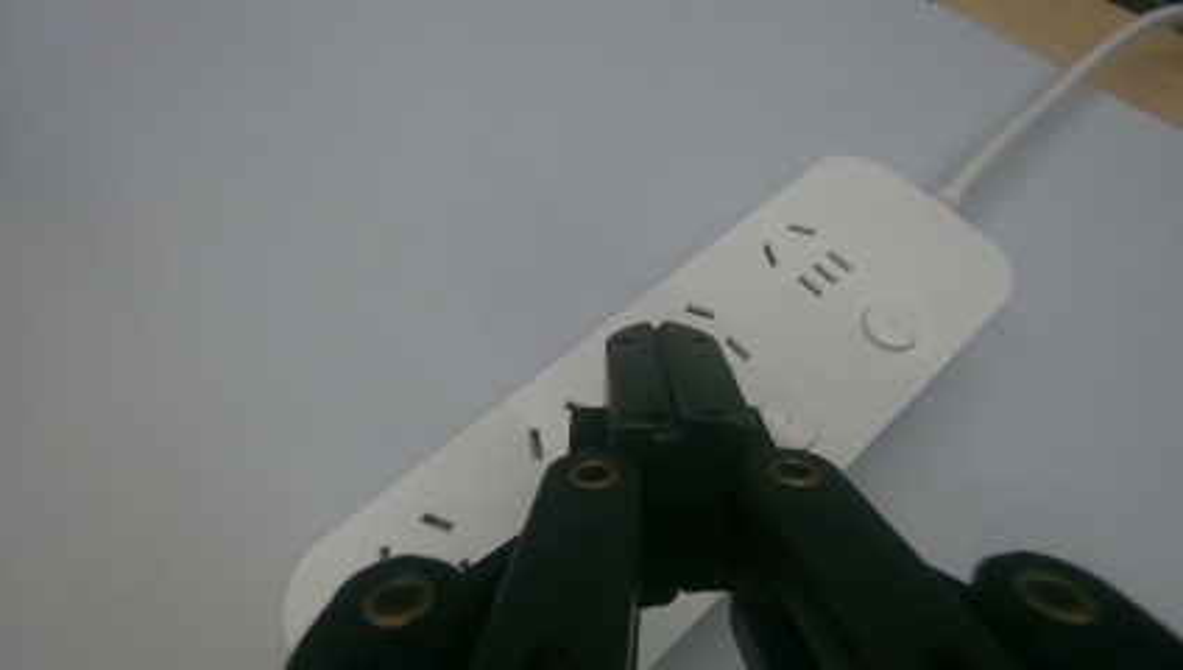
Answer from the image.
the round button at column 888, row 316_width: 0.015 m.
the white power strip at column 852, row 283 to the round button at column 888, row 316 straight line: 0.013 m.
